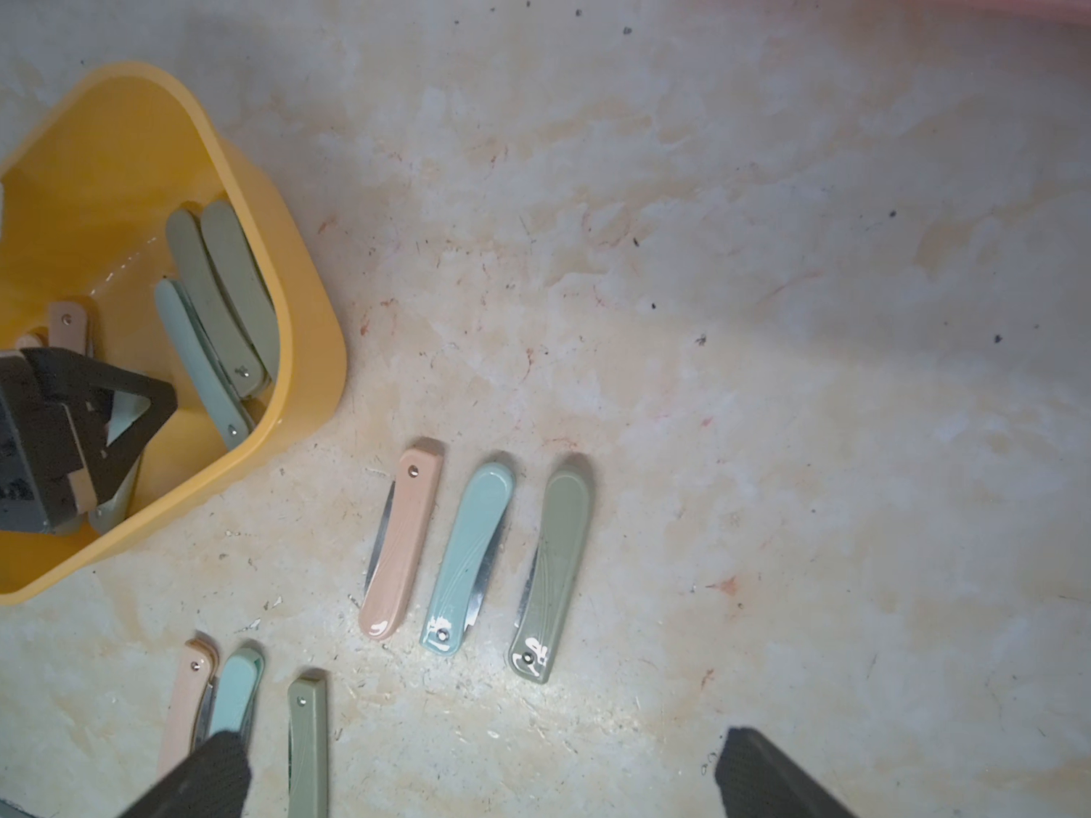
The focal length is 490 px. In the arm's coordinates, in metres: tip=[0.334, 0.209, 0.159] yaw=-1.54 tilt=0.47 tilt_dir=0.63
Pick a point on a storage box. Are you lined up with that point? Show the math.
Storage box: pixel (306, 332)
Spot straight below the gripper: (571, 551)
Offset right in the image ≈ -0.107 m
Offset up in the image ≈ 0.090 m
Image right, in the arm's axes = (cos(yaw), sin(yaw)) = (cos(-1.54), sin(-1.54)) = (0.031, -1.000)
Image up, in the arm's axes = (-sin(yaw), cos(yaw)) = (1.000, 0.031)
Move = offset right · image right + offset up · image up = -0.107 · (0.031, -1.000) + 0.090 · (1.000, 0.031) = (0.087, 0.110) m
New position = tip + move = (0.334, 0.209) + (0.087, 0.110) = (0.421, 0.319) m
Distance to move = √(0.087² + 0.110²) = 0.140 m
Lined up (within 0.02 m)? 0.140 ≥ 0.02, so no
